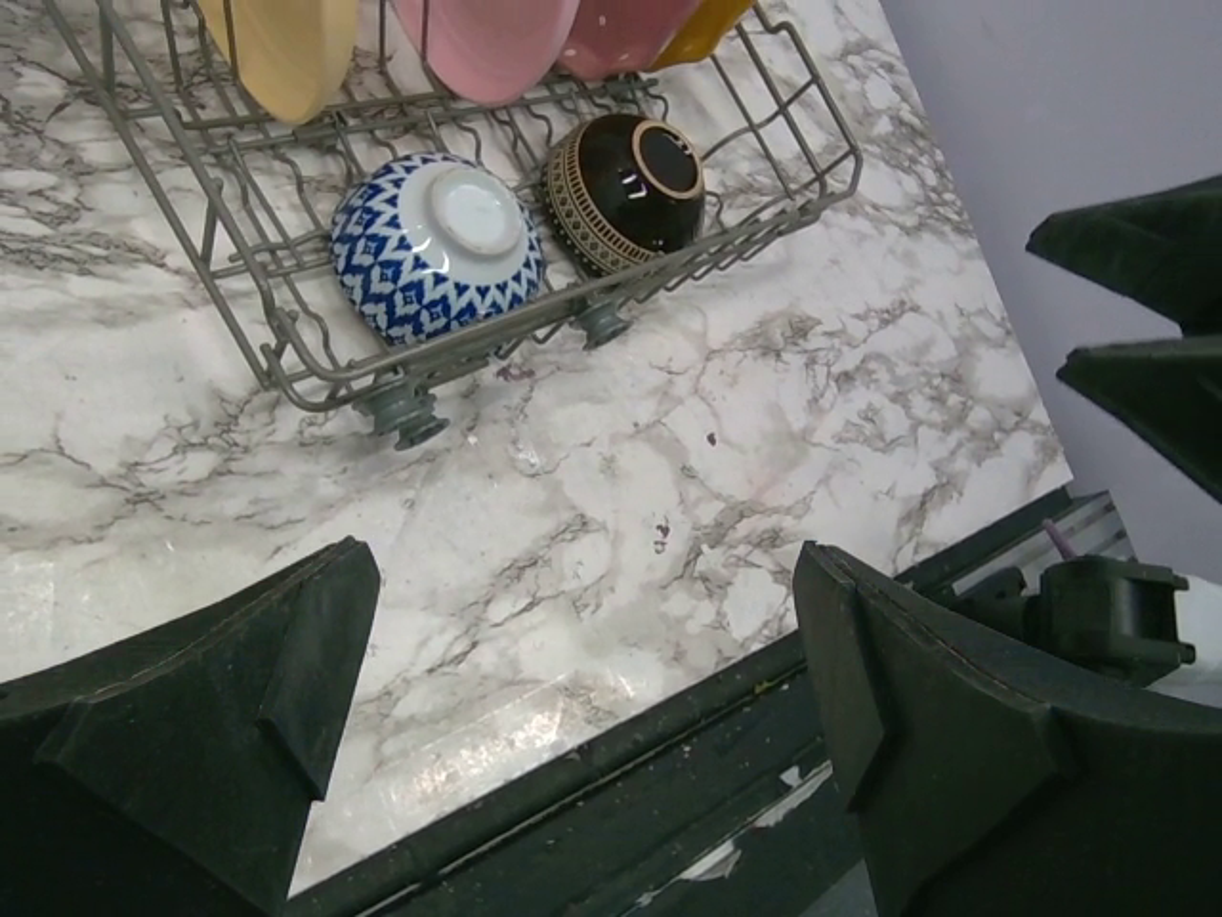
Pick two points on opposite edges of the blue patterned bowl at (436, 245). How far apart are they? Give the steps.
Actual size ≈ 10.1 cm
Edges: (339, 280), (522, 207)
Size in pixels = √((522 - 339)² + (280 - 207)²) = 197 px
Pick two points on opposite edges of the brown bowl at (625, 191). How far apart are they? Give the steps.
Actual size ≈ 9.7 cm
Edges: (552, 214), (698, 162)
Size in pixels = √((698 - 552)² + (214 - 162)²) = 155 px
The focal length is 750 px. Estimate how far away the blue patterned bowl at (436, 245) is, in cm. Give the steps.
Distance from the camera = focal length × actual size / size in pixels = 750 × 10.1 / 197 = 38.5 cm
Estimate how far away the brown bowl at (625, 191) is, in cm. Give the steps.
Distance from the camera = focal length × actual size / size in pixels = 750 × 9.7 / 155 = 46.9 cm
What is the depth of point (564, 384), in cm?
45.8
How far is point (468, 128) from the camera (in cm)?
46.1
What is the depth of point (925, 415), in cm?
64.9
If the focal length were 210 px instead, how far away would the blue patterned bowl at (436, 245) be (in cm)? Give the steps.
Distance from the camera = focal length × actual size / size in pixels = 210 × 10.1 / 197 = 10.8 cm
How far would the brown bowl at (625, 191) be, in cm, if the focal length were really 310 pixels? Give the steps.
Distance from the camera = focal length × actual size / size in pixels = 310 × 9.7 / 155 = 19.4 cm
